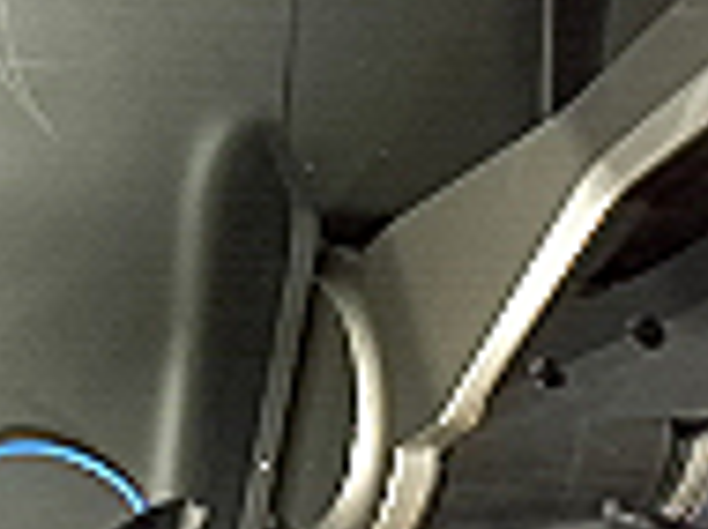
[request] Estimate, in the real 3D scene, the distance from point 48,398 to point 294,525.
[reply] about 110 mm
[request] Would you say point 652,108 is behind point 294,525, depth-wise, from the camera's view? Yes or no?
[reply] no
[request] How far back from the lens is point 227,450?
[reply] about 271 mm
